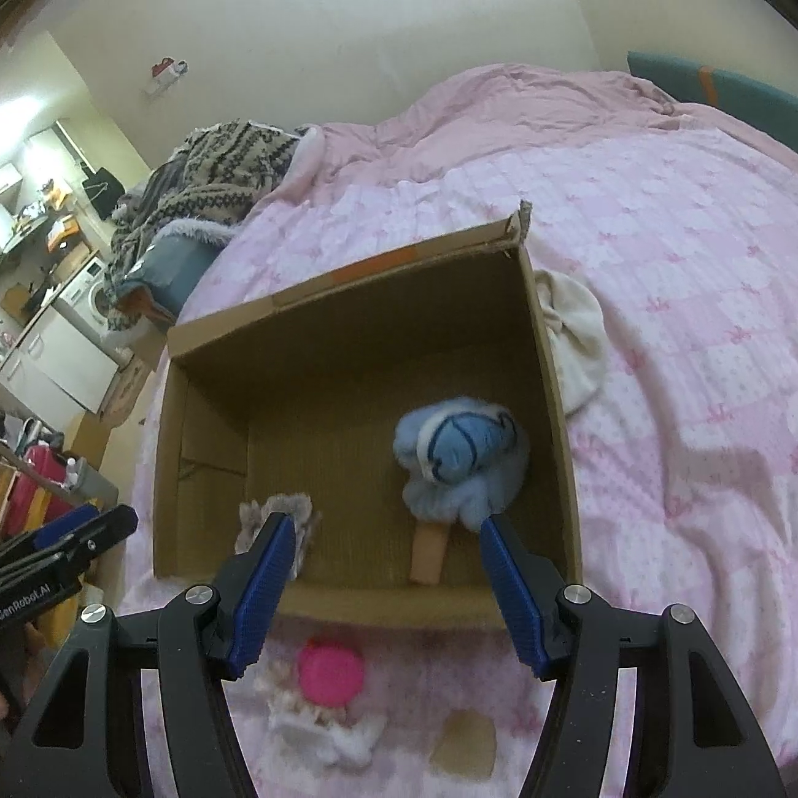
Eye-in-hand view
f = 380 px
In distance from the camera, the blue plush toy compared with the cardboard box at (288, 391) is closer.
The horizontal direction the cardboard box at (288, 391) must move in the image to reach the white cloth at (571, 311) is right.
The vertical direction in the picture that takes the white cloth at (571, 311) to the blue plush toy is down.
